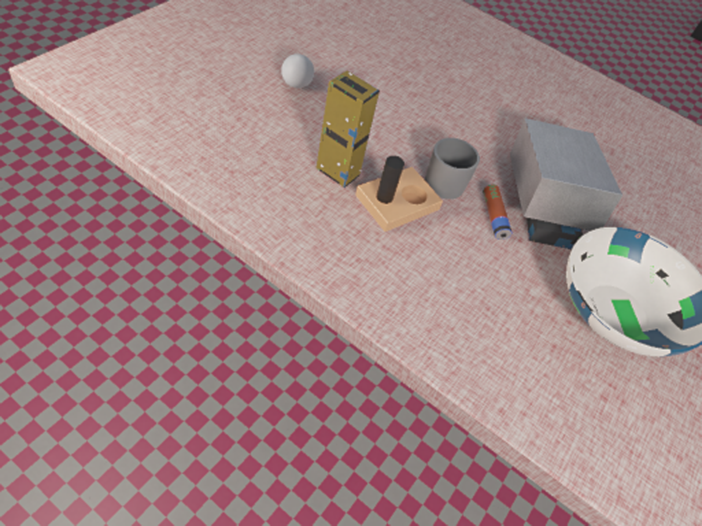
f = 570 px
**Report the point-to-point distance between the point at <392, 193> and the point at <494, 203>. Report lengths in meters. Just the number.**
0.117

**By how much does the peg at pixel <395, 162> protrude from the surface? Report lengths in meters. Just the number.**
0.051

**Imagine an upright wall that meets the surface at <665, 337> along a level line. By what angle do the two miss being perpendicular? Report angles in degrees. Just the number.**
41

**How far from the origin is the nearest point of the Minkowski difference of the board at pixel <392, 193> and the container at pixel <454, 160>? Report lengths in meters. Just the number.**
0.006

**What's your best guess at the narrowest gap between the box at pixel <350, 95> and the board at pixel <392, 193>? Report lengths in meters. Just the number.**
0.014

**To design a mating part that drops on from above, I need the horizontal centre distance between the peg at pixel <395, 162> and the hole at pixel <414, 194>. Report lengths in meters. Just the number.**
0.034

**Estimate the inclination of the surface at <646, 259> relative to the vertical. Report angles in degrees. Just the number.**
35

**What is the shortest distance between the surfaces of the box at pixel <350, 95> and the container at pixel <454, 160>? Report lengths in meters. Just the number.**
0.073

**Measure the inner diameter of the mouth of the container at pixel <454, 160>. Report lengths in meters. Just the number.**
0.045

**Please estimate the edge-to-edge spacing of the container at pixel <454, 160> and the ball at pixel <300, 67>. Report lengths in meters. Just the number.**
0.184

